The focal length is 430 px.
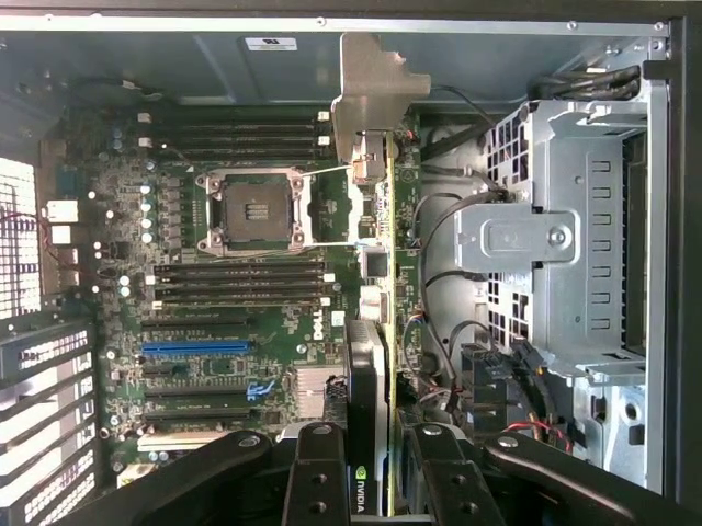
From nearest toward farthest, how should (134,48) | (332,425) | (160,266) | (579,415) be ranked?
(332,425) < (134,48) < (579,415) < (160,266)

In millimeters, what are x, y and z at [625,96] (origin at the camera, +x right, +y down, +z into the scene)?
(175, -109, 271)

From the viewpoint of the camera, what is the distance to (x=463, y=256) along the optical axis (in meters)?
0.304

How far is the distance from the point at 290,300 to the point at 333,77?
7.23 inches

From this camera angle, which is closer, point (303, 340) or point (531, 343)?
point (531, 343)

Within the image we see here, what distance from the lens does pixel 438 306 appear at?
1.303 ft

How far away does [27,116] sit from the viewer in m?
0.290

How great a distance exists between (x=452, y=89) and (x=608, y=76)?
109 mm

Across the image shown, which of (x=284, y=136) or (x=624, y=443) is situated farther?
(x=284, y=136)

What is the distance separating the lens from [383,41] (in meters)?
0.245

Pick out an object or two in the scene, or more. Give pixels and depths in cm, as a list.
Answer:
- gpu (368,363): 13.5 cm
- motherboard (221,330): 37.5 cm

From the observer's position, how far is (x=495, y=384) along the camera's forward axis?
31.4 cm

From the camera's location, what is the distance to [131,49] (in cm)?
26.9

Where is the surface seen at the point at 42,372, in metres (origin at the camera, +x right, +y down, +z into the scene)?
(-0.217, 0.073, 0.300)

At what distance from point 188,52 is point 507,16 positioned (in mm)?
193

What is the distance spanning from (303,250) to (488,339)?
18.6 centimetres

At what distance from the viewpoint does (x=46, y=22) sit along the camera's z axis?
8.57 inches

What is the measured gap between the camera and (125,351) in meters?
0.373
